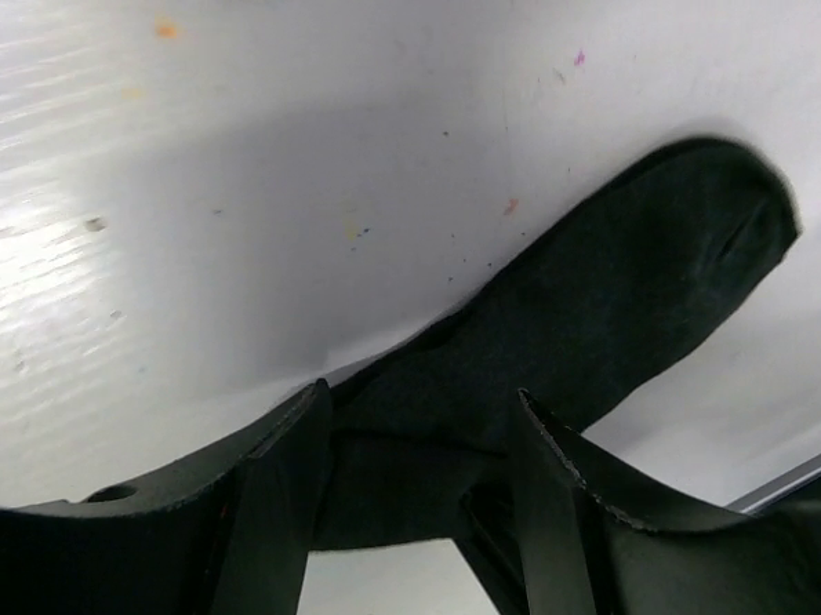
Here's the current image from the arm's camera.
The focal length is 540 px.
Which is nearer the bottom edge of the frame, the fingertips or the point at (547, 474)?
the point at (547, 474)
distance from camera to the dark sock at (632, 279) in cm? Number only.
18
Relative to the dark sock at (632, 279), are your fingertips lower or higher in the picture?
lower
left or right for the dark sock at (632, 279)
right
